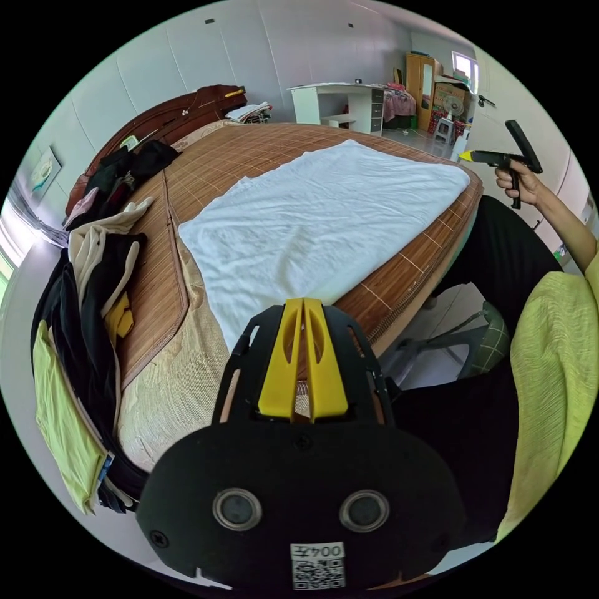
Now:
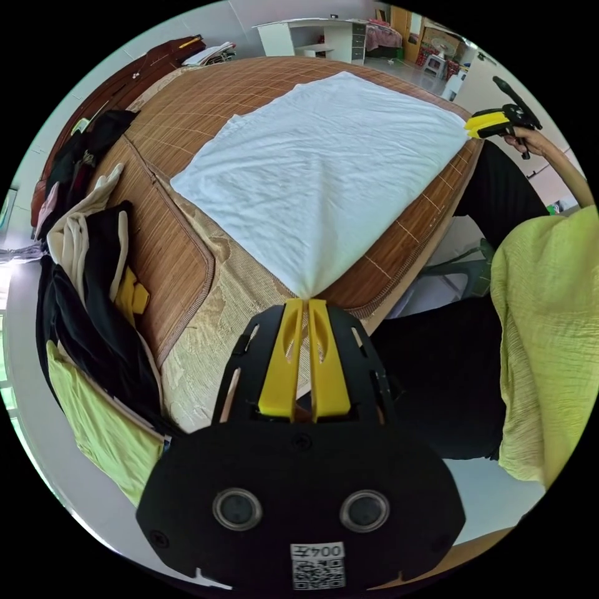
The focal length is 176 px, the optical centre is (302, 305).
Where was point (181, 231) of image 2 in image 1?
[173, 274]
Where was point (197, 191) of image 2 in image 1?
[195, 240]
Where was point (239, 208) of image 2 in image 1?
[219, 263]
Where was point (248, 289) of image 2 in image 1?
[202, 340]
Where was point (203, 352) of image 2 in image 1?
[153, 388]
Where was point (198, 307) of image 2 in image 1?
[163, 345]
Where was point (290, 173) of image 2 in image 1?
[270, 235]
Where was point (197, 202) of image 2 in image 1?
[193, 251]
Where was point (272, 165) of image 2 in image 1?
[258, 226]
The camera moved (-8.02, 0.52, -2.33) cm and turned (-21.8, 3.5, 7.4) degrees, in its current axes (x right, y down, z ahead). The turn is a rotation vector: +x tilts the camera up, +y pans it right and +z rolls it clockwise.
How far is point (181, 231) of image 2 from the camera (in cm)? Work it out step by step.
Same point in image 1: (173, 274)
Lens distortion: too large to triangulate
Estimated depth: about 30.9 cm
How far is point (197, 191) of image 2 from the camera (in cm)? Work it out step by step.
Same point in image 1: (195, 240)
Lens distortion: too large to triangulate
Estimated depth: about 30.0 cm
